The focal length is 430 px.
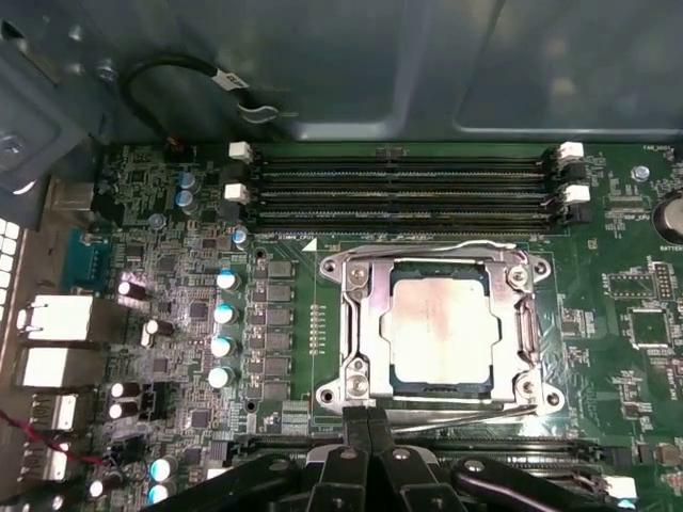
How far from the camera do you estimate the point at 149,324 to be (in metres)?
0.175

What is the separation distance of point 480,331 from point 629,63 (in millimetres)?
114

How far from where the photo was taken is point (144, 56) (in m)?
0.152

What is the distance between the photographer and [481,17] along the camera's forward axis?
0.135 meters

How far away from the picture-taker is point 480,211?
19.3cm

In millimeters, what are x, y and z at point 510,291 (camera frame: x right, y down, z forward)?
(73, 13, 180)

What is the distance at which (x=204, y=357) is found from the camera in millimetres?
182

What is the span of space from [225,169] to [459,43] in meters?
0.113

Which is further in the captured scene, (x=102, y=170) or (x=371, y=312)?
(x=102, y=170)

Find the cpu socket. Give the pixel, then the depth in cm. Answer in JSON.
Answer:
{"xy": [443, 332], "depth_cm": 17.5}

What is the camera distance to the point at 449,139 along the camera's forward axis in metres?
0.205

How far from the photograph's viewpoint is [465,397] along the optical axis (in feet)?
0.564

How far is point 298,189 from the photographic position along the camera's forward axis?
0.197m

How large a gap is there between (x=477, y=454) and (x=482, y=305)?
0.060 meters

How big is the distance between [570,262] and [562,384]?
0.175ft

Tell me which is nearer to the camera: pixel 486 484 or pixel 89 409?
pixel 486 484

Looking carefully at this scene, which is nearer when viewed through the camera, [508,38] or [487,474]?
[487,474]

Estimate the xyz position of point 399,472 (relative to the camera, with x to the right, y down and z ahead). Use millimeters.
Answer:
(15, 51, 102)
